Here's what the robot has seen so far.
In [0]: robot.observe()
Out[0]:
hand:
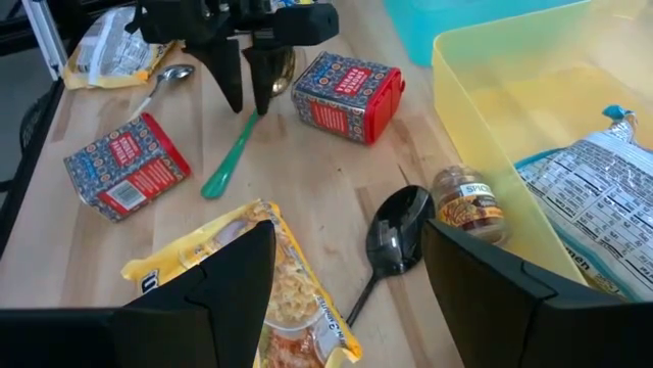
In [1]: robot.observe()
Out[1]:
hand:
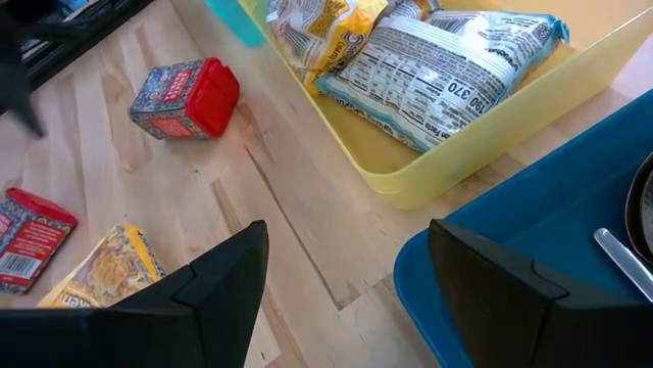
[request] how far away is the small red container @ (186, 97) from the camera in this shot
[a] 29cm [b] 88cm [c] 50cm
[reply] [a] 29cm
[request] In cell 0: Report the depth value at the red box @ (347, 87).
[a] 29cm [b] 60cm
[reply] [a] 29cm
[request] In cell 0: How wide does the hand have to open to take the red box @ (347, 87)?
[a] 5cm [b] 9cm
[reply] [b] 9cm
